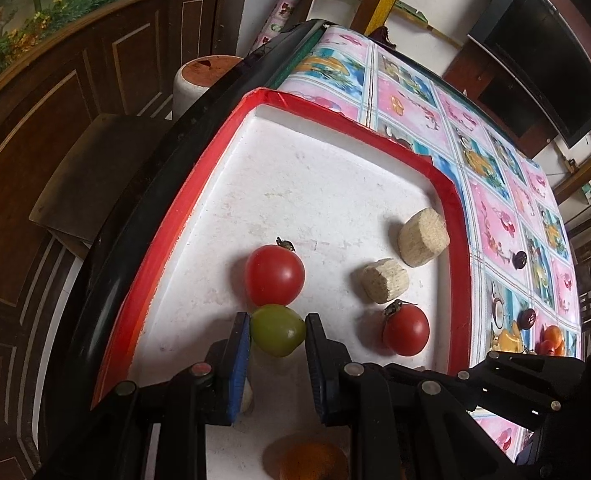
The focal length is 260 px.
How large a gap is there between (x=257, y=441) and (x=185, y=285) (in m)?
0.094

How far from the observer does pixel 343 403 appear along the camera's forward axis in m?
0.066

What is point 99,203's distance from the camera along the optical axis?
1.312ft

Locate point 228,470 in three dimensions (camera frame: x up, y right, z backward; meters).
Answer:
(-0.120, -0.033, -0.091)

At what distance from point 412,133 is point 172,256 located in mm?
294

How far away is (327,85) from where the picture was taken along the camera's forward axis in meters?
0.262

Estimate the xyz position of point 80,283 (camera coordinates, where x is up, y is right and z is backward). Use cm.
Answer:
(-2.6, -13.6, -12.0)

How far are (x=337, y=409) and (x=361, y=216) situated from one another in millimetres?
144

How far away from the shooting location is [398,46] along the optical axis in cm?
109.3

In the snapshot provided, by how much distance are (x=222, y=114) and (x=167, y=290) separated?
15.8 cm

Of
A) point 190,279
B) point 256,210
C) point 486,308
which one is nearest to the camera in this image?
point 190,279

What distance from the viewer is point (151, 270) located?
0.108 meters

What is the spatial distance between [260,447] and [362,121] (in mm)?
293

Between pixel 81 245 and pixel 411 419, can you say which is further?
pixel 81 245

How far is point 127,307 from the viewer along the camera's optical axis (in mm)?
92

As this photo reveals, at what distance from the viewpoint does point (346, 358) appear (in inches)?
3.37

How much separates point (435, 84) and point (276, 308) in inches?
23.79

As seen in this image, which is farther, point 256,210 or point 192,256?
point 256,210

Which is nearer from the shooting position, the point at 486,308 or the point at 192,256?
the point at 192,256

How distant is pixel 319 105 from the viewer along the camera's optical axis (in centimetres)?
18.7

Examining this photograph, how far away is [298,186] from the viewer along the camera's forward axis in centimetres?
18.0

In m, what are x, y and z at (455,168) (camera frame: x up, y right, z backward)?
(0.093, 0.206, -0.277)

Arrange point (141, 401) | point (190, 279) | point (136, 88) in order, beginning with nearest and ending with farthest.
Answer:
point (141, 401), point (190, 279), point (136, 88)
